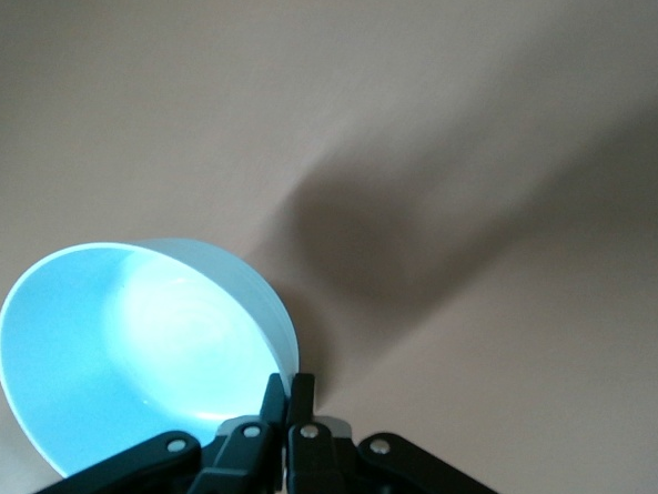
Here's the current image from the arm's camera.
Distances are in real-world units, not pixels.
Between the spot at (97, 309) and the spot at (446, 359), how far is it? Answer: 21.1 centimetres.
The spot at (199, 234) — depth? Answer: 31.1 centimetres.
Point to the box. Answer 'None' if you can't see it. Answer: None
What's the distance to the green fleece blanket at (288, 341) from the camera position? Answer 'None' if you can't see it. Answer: None
